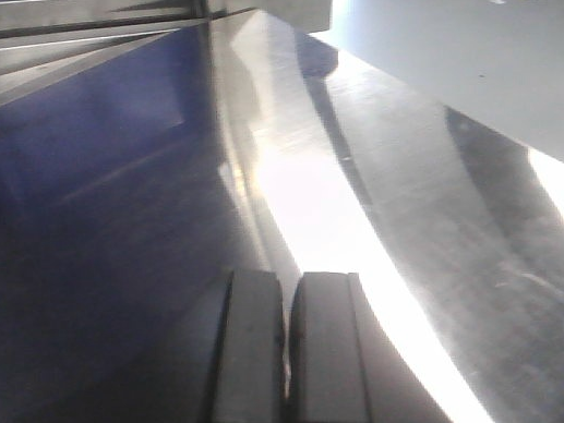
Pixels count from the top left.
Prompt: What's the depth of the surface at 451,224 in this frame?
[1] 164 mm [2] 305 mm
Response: 2

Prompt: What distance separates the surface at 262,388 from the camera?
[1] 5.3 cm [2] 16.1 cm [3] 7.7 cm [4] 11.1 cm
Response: 3

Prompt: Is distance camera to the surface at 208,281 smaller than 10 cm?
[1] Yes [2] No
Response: 2

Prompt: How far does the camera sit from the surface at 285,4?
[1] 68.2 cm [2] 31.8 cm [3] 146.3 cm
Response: 1

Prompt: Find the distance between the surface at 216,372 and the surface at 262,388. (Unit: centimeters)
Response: 0.7 cm

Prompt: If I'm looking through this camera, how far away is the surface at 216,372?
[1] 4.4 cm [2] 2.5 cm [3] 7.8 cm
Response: 3

